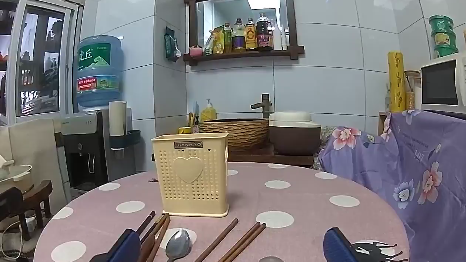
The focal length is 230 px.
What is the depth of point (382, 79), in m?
1.16
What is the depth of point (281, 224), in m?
0.39
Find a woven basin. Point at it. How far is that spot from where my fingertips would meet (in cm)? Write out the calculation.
Where the fingertips would meet: pixel (233, 228), depth ~ 12.9 cm
Woven basin: pixel (246, 132), depth ~ 105.0 cm
Forward = object depth - fingertip depth = 105.0 - 12.9 = 92.1 cm
Right of the fingertips ~ 6.7 cm
Down from the fingertips ~ -18.9 cm
Total distance = sqrt(forward**2 + right**2 + down**2) = sqrt(92.1**2 + 6.7**2 + (-18.9)**2) = 94.3 cm
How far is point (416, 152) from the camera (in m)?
0.75
